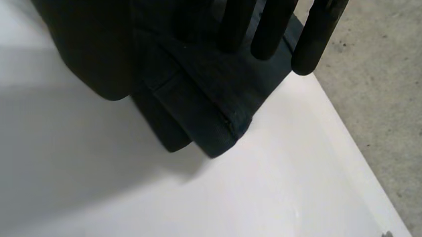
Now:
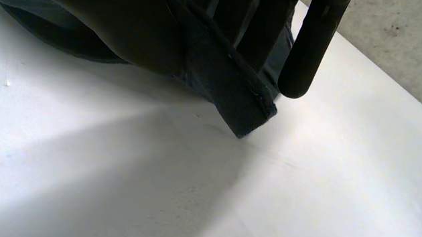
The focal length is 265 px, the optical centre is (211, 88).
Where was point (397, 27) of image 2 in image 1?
[344, 44]
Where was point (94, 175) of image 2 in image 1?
out of view
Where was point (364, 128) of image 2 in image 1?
[273, 117]
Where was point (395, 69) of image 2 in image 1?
[331, 86]
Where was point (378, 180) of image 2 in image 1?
[262, 173]
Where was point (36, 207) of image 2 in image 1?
out of view
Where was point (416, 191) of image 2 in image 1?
[304, 198]
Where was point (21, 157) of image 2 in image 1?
out of view
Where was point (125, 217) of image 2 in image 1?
out of view
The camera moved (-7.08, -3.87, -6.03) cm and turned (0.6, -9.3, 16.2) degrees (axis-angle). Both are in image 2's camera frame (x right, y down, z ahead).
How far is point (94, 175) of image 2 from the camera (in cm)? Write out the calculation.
In image 1: out of view, so can't triangulate
Depth by eye: about 12.9 cm
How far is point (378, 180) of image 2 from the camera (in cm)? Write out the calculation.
In image 1: (262, 173)
Lens distortion: small
Corrected for the turn = (262, 173) rotated by (-0.6, 9.3, -16.2) degrees = (332, 156)
Disparity in x = 332 - 378 = -46 px
Pixels from centre = 332 - 211 = 121 px
Depth = (focal length * move right - pixels from centre * move ahead) / disparity = (265 * (-7.08) - 121 * (-6.03)) / (-46) = (-1876.2 - (-729.63)) / (-46) = -1146.57 / (-46) = 24.9 cm
